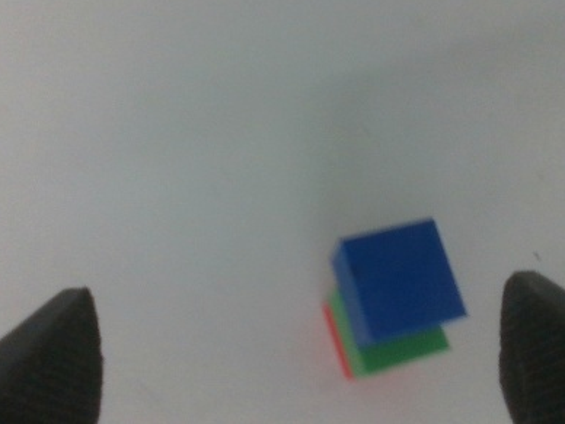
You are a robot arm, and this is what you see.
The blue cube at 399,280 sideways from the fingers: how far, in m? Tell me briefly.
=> 0.052m right or so.
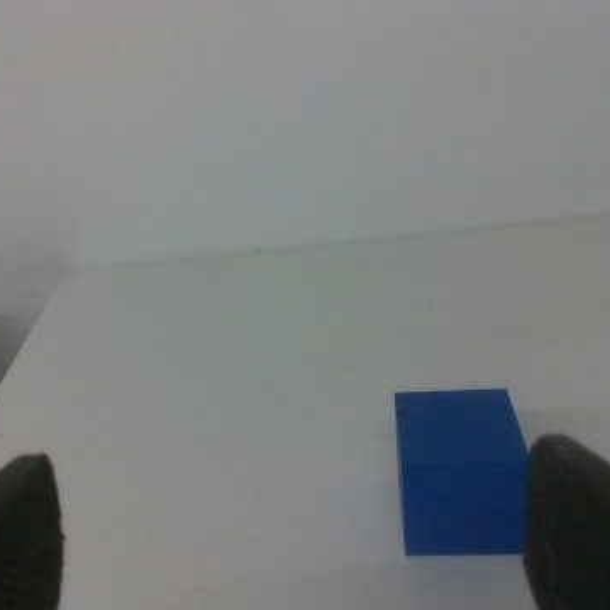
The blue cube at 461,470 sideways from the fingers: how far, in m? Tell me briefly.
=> 0.070m right or so.
